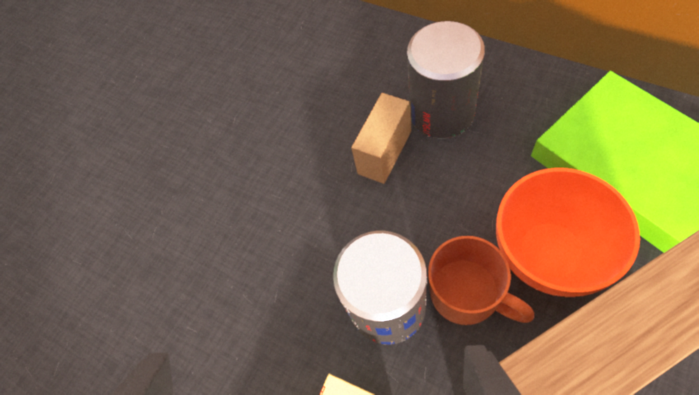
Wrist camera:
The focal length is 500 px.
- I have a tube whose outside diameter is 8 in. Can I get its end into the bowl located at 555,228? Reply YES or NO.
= NO
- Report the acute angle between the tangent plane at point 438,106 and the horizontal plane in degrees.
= 90
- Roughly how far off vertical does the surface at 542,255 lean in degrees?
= 90
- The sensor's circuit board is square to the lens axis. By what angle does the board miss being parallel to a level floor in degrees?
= 27
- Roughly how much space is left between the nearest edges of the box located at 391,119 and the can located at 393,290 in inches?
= 4
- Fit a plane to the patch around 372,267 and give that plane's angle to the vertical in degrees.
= 90
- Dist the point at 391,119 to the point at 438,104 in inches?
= 2
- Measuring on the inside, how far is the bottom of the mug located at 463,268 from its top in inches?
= 2
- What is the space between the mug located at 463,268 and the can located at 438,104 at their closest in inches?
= 5
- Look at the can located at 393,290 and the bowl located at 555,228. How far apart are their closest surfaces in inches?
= 3
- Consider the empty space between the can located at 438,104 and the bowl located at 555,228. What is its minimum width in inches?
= 4
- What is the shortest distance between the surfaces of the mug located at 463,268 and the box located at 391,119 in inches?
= 4
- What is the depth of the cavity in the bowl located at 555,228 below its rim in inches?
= 2
